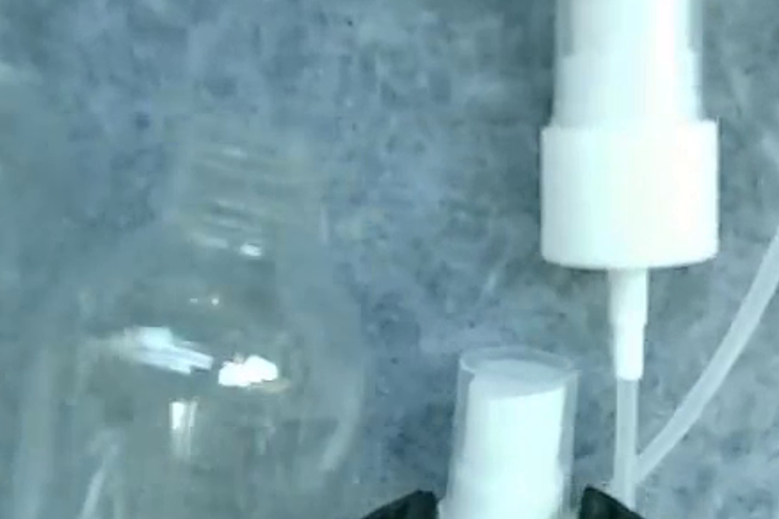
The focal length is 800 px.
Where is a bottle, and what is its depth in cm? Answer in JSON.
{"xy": [196, 391], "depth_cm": 12.7}
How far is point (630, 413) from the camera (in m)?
0.126
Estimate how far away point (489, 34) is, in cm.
11.2
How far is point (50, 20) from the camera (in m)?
0.113
